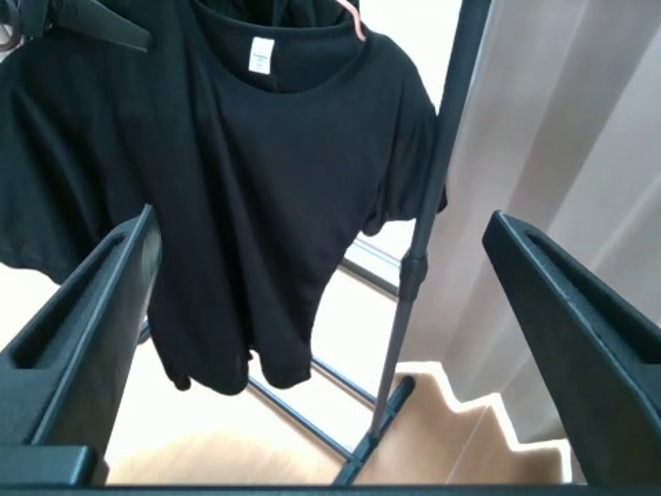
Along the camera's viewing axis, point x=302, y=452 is 116.8cm out.
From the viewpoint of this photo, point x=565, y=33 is 54.9cm away.
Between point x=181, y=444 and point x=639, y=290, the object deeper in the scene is point x=181, y=444.
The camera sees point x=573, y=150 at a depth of 60.6cm.
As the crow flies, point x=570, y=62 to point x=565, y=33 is 3.5cm.
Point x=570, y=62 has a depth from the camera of 56.5cm.
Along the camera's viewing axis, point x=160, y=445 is 116.6cm out.
